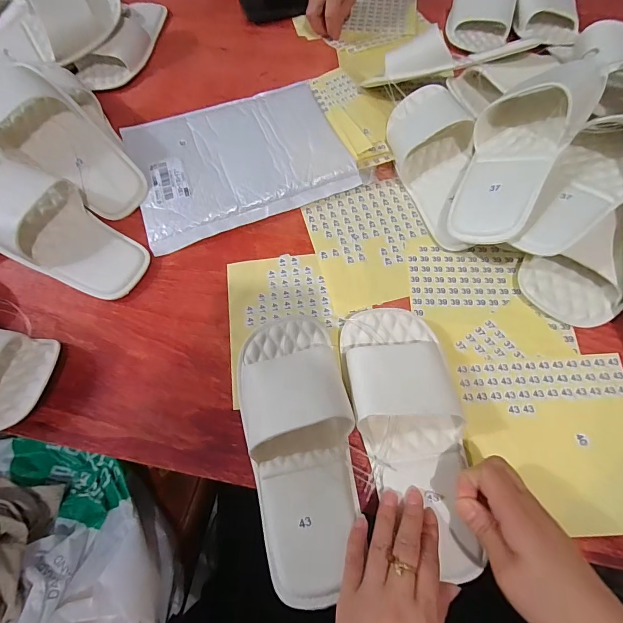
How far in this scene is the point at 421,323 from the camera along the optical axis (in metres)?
0.371

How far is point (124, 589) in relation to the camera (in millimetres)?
310

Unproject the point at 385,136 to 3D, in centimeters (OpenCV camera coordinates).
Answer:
(10.1, -23.9, 49.7)

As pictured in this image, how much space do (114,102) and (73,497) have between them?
0.529 meters

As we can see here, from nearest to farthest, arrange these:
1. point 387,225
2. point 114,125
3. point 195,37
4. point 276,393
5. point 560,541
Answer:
point 560,541 → point 276,393 → point 387,225 → point 114,125 → point 195,37

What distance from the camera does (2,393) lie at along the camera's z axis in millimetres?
357

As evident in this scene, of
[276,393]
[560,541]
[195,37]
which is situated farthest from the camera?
[195,37]

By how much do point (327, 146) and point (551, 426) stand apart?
408mm

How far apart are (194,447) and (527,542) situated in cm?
27.6

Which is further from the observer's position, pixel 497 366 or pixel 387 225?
pixel 387 225

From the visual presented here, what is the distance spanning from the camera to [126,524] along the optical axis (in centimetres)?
34.1

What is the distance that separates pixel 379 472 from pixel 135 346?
0.915ft

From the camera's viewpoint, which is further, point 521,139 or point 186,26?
point 186,26

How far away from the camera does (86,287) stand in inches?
16.33

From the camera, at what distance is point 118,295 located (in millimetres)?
413

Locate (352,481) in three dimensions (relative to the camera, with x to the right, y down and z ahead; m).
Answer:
(0.036, 0.150, 0.321)

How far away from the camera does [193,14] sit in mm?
646

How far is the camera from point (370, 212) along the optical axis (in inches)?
18.07

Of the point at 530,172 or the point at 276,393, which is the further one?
the point at 530,172

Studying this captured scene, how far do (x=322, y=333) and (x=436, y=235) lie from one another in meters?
0.182

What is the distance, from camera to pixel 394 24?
631 millimetres

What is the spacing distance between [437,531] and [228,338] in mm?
259

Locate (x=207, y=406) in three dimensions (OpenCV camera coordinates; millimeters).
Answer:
(-104, 95, 363)
